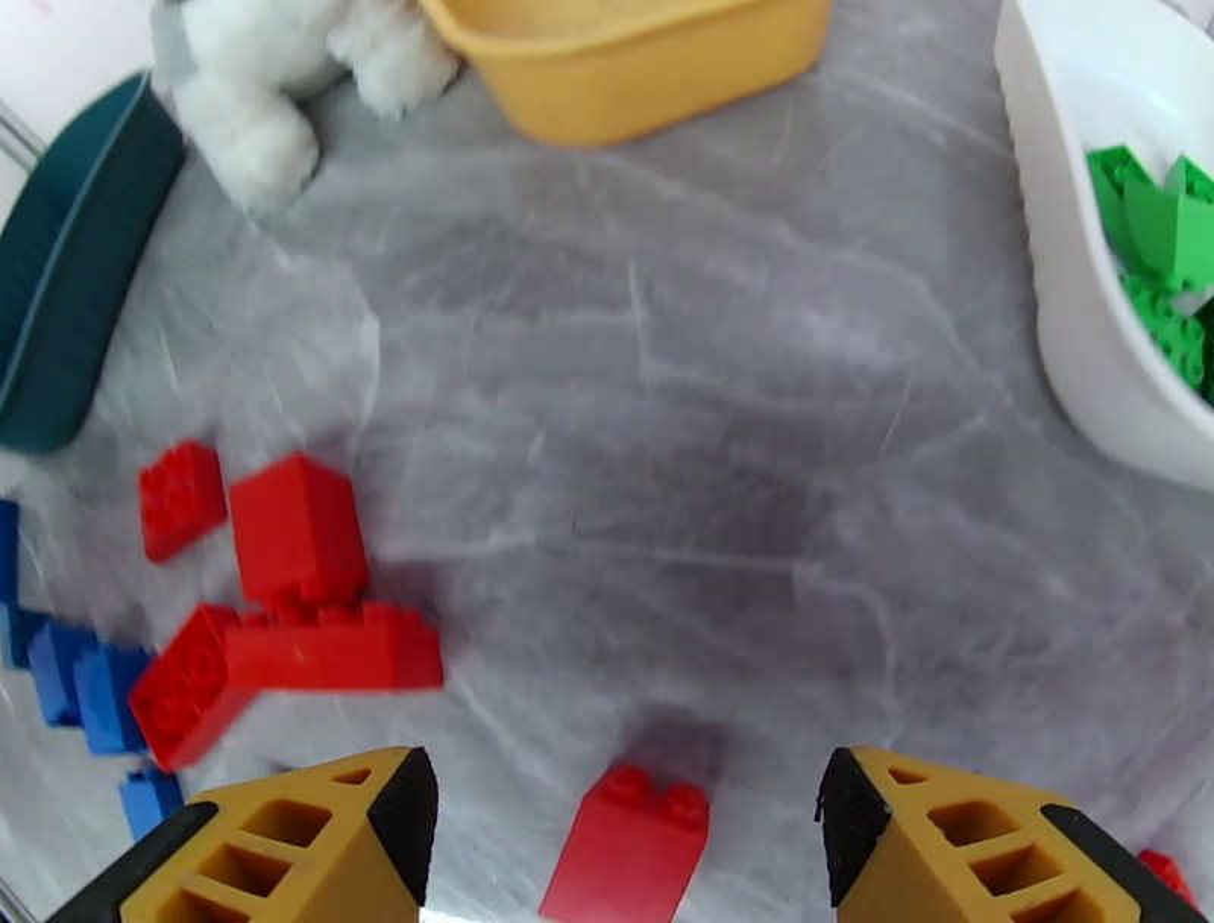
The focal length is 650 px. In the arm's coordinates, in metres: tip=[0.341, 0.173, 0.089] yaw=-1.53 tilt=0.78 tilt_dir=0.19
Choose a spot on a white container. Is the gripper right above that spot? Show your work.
White container: at (1110, 372)
Going straight down, the gripper lands at: (676, 727)
Offset right in the image ≈ 0.125 m
Offset up in the image ≈ 0.082 m
Image right, in the arm's axes = (cos(yaw), sin(yaw)) = (cos(-1.53), sin(-1.53)) = (0.041, -0.999)
Image up, in the arm's axes = (-sin(yaw), cos(yaw)) = (0.999, 0.041)
Move = offset right × image right + offset up × image up = 0.125 × (0.041, -0.999) + 0.082 × (0.999, 0.041) = (0.087, -0.122) m
New position = tip + move = (0.341, 0.173) + (0.087, -0.122) = (0.428, 0.051) m
Distance to move = √(0.087² + (-0.122)²) = 0.150 m
Lined up (within 0.02 m)? 0.150 ≥ 0.02, so no
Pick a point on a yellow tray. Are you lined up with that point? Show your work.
Yellow tray: at (583, 72)
Going straight down, the gripper lands at: (676, 727)
Offset right in the image ≈ -0.017 m
Offset up in the image ≈ 0.192 m
Image right, in the arm's axes = (cos(yaw), sin(yaw)) = (cos(-1.53), sin(-1.53)) = (0.041, -0.999)
Image up, in the arm's axes = (-sin(yaw), cos(yaw)) = (0.999, 0.041)
Move = offset right × image right + offset up × image up = -0.017 × (0.041, -0.999) + 0.192 × (0.999, 0.041) = (0.191, 0.025) m
New position = tip + move = (0.341, 0.173) + (0.191, 0.025) = (0.532, 0.198) m
Distance to move = √(0.191² + 0.025²) = 0.193 m
Lined up (within 0.02 m)? 0.193 ≥ 0.02, so no
